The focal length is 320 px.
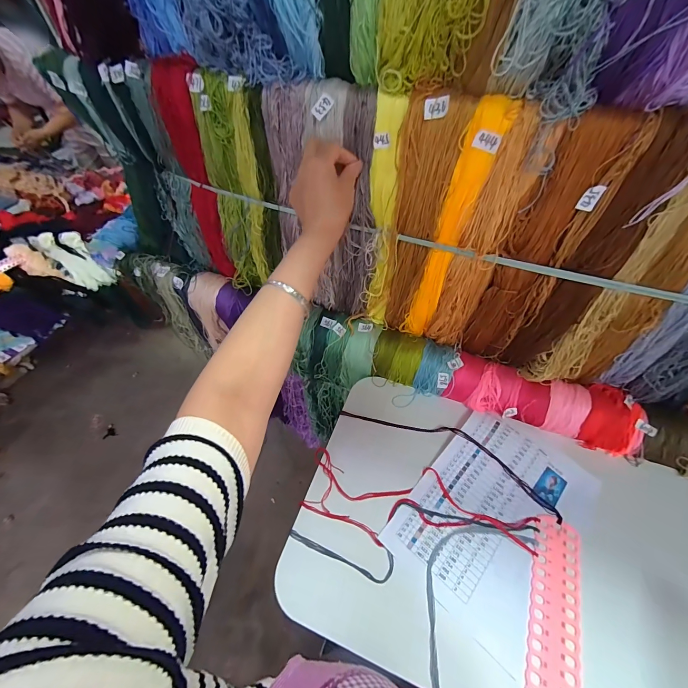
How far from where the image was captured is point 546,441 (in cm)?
52.8

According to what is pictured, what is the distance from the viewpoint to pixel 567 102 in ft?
1.05

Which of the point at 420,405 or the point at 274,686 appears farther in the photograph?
the point at 420,405

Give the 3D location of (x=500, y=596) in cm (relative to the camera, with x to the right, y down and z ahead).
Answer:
(20.5, 33.1, 42.3)

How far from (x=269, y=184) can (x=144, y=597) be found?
20.43 inches

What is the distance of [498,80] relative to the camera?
349 mm

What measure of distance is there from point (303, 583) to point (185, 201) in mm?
670

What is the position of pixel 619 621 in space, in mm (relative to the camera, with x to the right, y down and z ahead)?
(345, 348, 404)

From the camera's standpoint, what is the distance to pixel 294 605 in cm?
42.5

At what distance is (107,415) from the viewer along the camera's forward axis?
62.48 inches

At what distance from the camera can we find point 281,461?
1.33m

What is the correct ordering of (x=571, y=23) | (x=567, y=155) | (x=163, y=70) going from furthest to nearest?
(x=163, y=70) → (x=567, y=155) → (x=571, y=23)

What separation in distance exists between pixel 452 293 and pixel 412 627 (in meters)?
0.45

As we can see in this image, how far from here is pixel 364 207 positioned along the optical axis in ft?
1.53

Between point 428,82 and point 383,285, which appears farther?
point 383,285

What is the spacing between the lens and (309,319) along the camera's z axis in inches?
24.53

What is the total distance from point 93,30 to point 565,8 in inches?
24.31

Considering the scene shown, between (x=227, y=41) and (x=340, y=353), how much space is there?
47.5cm

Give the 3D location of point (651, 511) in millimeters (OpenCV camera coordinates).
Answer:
(445, 242, 466)

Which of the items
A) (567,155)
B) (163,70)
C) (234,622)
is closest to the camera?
(567,155)

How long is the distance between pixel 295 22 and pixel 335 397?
617 mm

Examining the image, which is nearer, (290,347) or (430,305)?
(290,347)

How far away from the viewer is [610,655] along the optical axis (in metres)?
0.39
